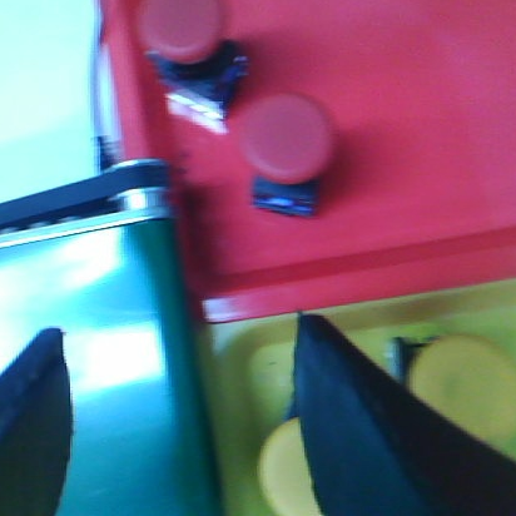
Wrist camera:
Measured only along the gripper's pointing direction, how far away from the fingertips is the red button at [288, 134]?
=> 5.4 inches.
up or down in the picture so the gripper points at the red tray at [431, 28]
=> Up.
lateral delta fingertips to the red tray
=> 5.0 inches to the right.
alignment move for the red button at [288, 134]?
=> 1.6 inches to the right and 0.4 inches up.
